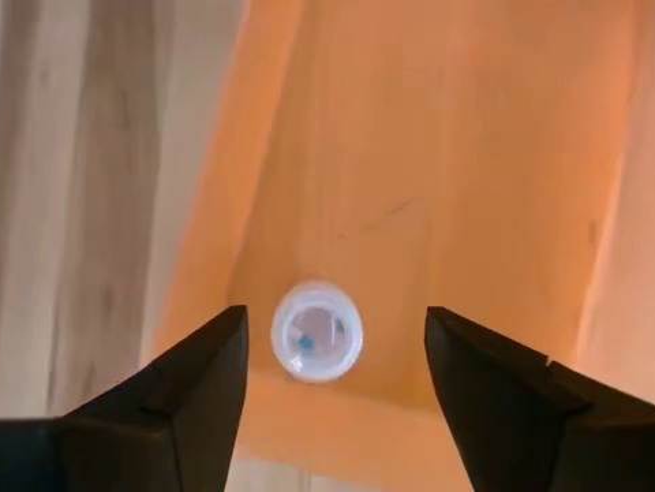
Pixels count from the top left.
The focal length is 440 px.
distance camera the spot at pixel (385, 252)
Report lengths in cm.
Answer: About 21.4 cm.
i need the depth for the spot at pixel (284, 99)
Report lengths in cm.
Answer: About 21.6 cm.
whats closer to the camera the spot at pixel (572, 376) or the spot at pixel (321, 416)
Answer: The spot at pixel (572, 376).
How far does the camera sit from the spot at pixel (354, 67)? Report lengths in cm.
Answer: About 21.8 cm.
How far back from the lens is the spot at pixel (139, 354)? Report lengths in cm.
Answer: About 20.7 cm.
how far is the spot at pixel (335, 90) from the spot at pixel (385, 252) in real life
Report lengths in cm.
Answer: About 8.2 cm.
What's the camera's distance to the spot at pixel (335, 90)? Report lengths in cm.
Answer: About 21.7 cm.
